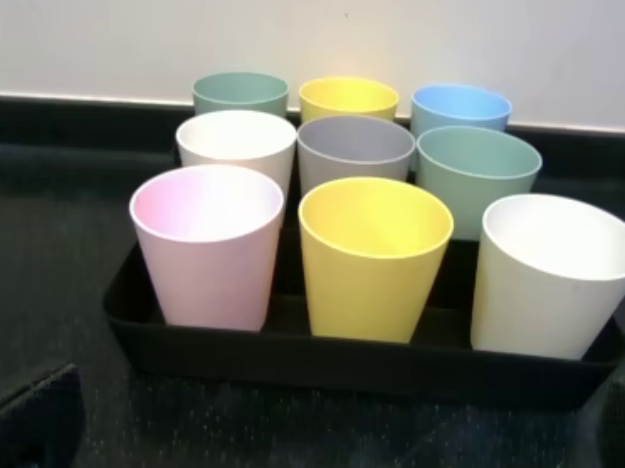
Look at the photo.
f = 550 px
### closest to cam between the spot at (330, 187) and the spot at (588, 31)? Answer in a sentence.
When the spot at (330, 187) and the spot at (588, 31) are compared by distance to the camera, the closer is the spot at (330, 187).

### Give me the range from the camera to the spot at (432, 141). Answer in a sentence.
In this image, the depth of the spot at (432, 141) is roughly 36.8 centimetres.

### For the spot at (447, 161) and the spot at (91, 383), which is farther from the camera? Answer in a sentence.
Of the spot at (447, 161) and the spot at (91, 383), the one farther from the camera is the spot at (447, 161).

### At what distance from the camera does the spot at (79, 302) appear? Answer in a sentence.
The range from the camera to the spot at (79, 302) is 33.6 centimetres.

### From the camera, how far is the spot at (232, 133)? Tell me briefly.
The spot at (232, 133) is at a depth of 36.4 centimetres.

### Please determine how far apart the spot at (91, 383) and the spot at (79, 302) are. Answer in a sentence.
The spot at (91, 383) and the spot at (79, 302) are 6.9 centimetres apart.

